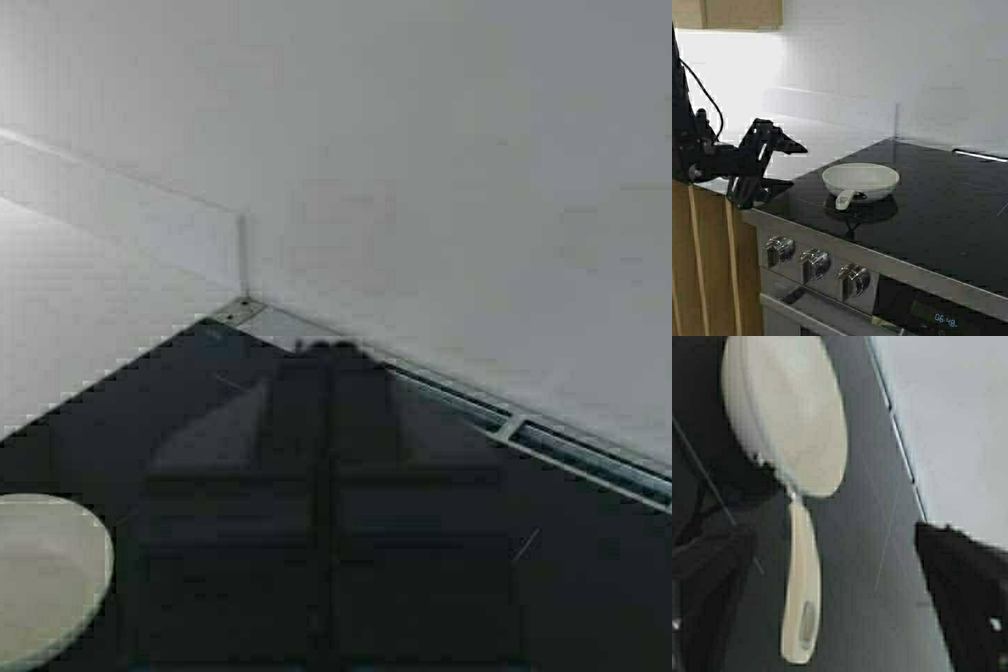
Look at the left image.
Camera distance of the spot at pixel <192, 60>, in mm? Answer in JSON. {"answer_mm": 1021}
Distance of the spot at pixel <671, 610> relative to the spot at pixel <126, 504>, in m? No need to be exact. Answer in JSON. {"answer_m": 0.47}
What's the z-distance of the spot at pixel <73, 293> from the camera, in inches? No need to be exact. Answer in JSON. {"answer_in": 48}
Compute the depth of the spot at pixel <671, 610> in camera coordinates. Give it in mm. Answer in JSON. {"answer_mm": 692}
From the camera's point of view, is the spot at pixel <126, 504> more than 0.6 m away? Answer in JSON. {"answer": true}
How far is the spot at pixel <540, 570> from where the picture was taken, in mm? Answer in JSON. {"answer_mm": 729}
